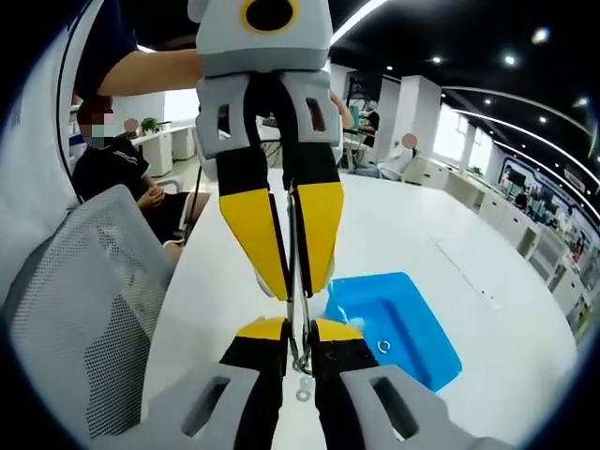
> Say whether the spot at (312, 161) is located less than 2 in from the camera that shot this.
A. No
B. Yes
A. No
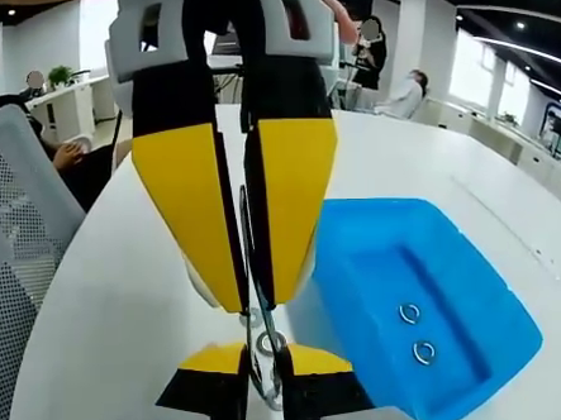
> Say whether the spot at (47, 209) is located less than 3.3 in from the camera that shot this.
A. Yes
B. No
B. No
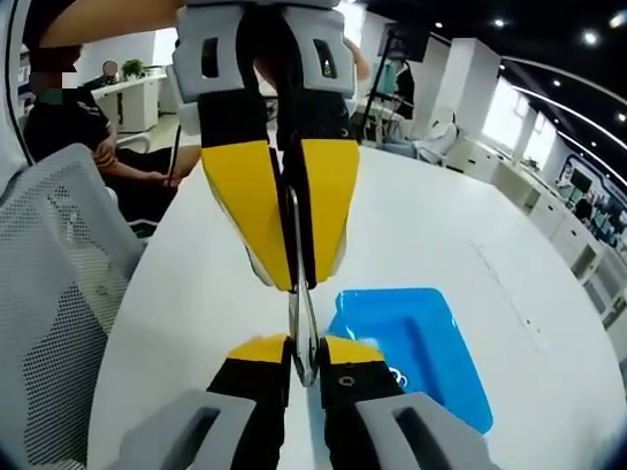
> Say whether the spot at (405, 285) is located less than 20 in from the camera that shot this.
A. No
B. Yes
B. Yes
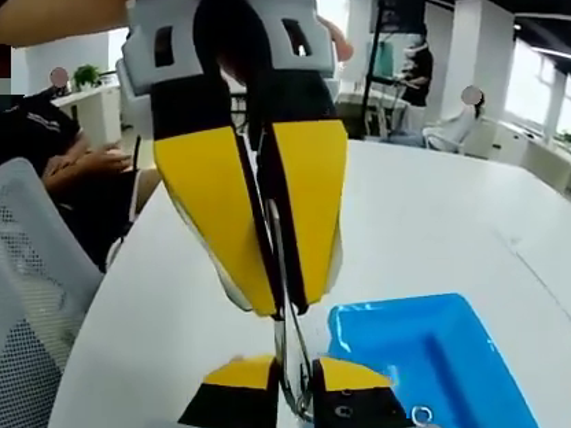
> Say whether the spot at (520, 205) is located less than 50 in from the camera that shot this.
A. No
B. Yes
B. Yes
